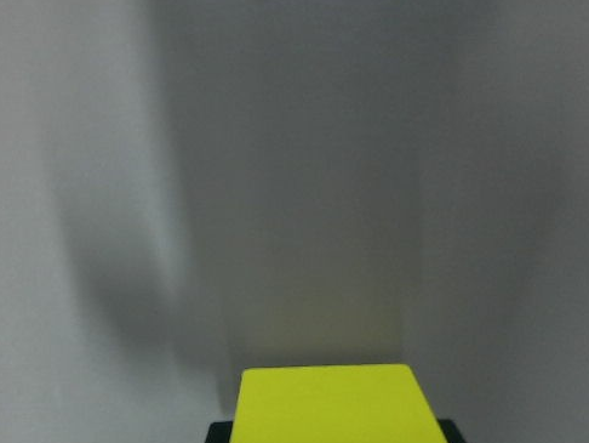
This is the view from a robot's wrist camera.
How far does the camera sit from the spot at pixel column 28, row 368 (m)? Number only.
0.183
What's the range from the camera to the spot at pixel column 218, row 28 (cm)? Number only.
15.8
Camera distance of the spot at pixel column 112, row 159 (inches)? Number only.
6.6
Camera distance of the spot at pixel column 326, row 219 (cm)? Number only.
16.9
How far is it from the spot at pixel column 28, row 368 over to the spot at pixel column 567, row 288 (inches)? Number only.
6.8
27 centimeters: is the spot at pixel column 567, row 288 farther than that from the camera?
No
